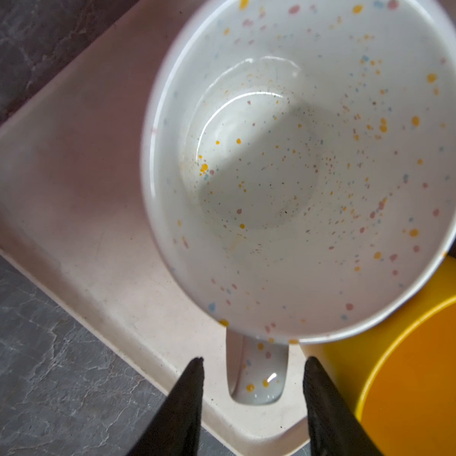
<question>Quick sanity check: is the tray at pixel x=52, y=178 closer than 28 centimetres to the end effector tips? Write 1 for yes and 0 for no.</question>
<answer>1</answer>
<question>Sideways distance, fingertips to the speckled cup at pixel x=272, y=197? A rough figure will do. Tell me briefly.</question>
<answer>Estimate: 1 centimetre right.</answer>
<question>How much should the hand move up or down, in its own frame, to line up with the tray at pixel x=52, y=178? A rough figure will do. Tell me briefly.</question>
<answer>Shift 5 centimetres up.</answer>
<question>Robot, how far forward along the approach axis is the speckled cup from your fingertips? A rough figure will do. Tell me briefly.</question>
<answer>About 7 centimetres along the axis.</answer>
